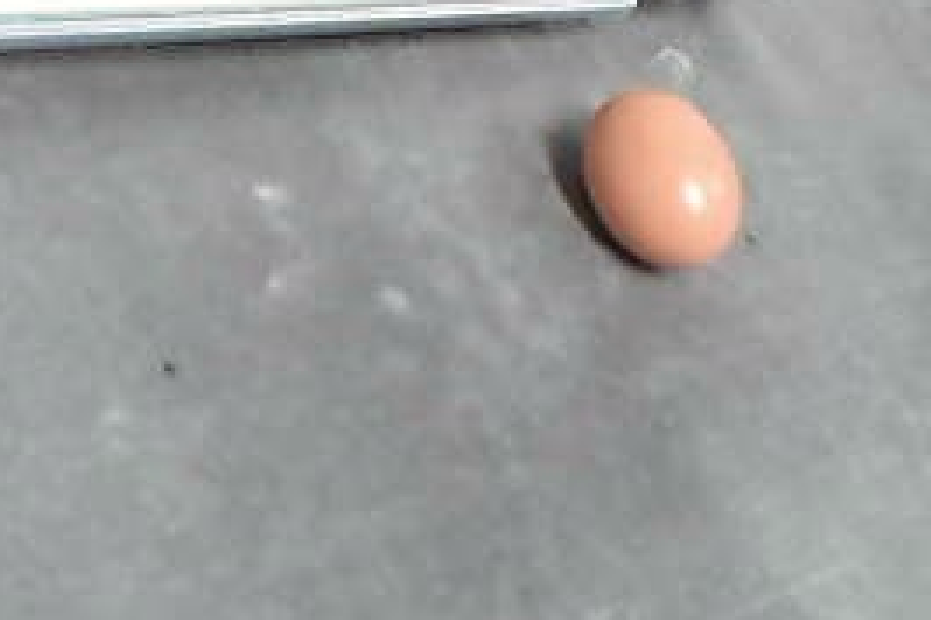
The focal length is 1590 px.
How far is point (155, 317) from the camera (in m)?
0.398
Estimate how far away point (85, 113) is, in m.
0.424
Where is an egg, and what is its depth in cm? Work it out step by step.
Pixel: (666, 194)
Edges: (596, 113), (727, 245)
Size in the image = sqrt((727 - 596)**2 + (245 - 113)**2) = 186 px
Actual size ~ 5.7 cm
Distance = focal length * actual size / size in the image = 1590 * 5.7 / 186 = 48.7 cm
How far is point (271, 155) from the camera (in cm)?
44.8
